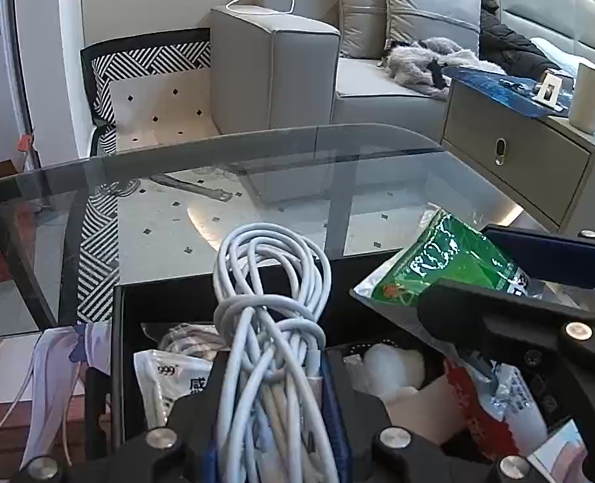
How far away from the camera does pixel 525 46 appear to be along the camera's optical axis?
138.1 cm

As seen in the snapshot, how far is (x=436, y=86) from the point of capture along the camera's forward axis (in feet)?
3.629

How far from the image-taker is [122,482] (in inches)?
2.38

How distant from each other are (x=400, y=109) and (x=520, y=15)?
1427mm

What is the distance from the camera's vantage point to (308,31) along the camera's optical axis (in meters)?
0.858

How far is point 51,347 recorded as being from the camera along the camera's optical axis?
21.5cm

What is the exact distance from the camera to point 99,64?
1.309m

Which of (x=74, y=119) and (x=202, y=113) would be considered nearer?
(x=74, y=119)

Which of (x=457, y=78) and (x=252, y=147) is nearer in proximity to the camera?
(x=252, y=147)

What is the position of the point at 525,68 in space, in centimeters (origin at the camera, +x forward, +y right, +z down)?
(136.1, 96.2, -73.4)

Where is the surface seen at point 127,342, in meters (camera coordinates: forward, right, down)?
(0.148, -0.069, 0.041)

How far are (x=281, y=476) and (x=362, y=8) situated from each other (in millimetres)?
1566

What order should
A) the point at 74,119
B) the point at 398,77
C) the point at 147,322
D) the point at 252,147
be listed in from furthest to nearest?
the point at 398,77
the point at 74,119
the point at 252,147
the point at 147,322

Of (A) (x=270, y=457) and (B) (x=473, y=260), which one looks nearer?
(A) (x=270, y=457)

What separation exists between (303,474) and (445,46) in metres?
1.470

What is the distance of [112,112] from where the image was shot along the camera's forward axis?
1.468m

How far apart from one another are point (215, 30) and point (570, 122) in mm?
1218

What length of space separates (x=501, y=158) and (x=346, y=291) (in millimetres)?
745

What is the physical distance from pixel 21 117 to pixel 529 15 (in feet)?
7.977

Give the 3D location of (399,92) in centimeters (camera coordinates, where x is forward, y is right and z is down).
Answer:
(108.3, 30.1, -43.7)

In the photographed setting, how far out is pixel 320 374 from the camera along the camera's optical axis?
0.112m

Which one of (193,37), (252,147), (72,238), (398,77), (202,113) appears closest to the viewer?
(72,238)

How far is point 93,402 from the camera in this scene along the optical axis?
0.430 ft
